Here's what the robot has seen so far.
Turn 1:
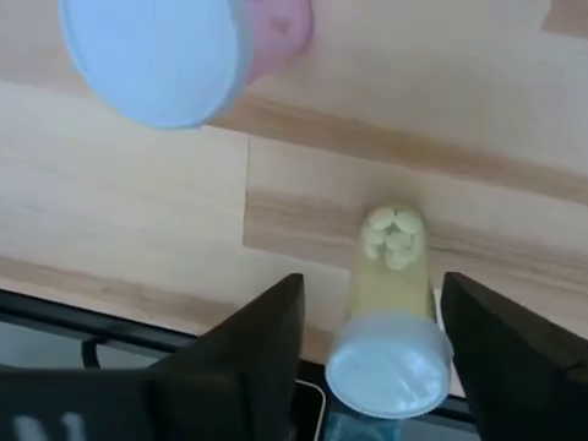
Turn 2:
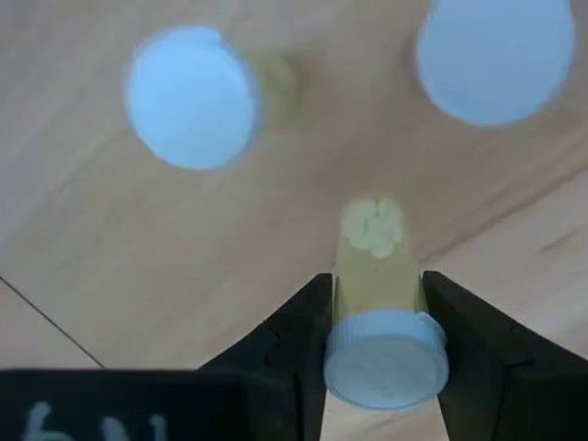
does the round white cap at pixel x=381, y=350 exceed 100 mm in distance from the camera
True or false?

False.

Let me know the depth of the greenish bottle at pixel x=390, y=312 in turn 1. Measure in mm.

84 mm.

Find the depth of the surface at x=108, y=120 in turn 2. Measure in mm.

148 mm.

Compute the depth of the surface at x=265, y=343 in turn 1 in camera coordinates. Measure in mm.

69 mm.

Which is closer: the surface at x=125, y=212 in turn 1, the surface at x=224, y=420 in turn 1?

The surface at x=224, y=420 in turn 1.

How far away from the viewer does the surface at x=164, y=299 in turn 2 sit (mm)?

176 mm.

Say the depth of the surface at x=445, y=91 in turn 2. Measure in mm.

70 mm.

